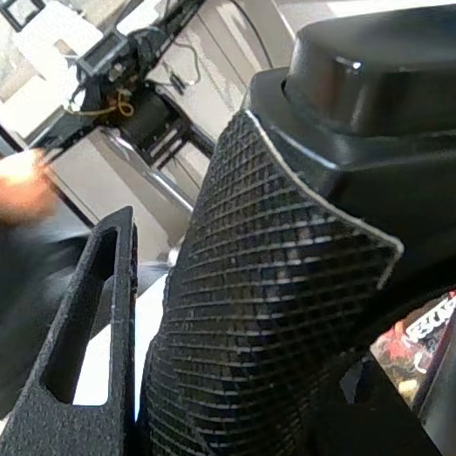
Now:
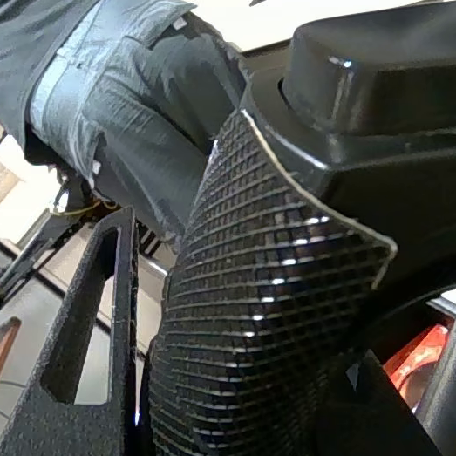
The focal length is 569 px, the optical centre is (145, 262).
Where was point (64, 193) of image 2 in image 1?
[80, 92]
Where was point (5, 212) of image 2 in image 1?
[16, 105]
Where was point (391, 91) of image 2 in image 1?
on the gripper
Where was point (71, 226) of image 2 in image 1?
[83, 127]
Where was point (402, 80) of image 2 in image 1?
on the gripper
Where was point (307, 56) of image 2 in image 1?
on the gripper
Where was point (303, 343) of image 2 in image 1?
on the gripper
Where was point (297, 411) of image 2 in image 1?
on the gripper
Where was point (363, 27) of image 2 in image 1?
on the gripper
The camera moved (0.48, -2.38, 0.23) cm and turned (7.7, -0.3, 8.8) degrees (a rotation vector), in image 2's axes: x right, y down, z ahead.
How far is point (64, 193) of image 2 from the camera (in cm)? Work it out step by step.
In image 1: (80, 92)
Lens distortion: small
With the camera's turn undone = (80, 92) rotated by (-7.7, 0.3, -8.8) degrees = (66, 184)
Shift in y = 184 - 193 = -9 px, too small to triangulate
Estimated depth ~ 127.5 cm
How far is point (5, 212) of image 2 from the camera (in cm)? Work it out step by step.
In image 1: (16, 105)
Lens distortion: small
With the camera's turn undone = (16, 105) rotated by (-7.7, 0.3, -8.8) degrees = (6, 205)
Shift in y = 205 - 212 = -7 px, too small to triangulate
Estimated depth ~ 174.9 cm
